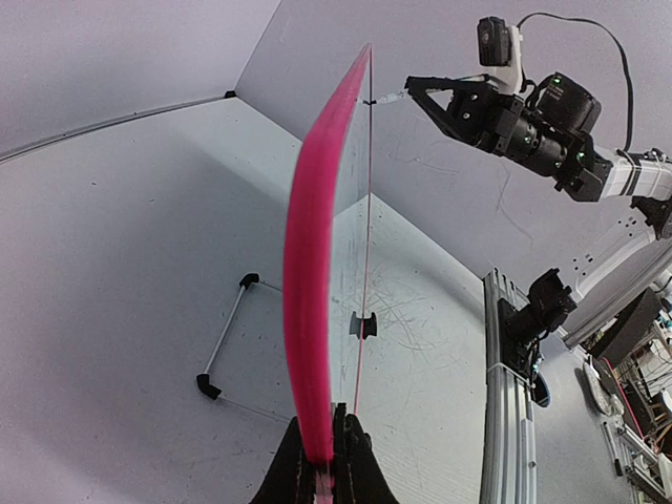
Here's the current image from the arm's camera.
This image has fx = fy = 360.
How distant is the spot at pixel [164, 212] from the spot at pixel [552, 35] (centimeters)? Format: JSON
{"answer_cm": 73.9}
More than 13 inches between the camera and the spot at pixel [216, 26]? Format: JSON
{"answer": true}
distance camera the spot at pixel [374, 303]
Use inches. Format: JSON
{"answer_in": 19.5}
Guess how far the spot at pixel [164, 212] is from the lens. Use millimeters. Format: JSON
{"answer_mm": 405}
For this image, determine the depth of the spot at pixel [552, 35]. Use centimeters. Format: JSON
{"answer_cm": 51.1}
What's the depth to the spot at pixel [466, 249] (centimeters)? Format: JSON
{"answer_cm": 77.6}
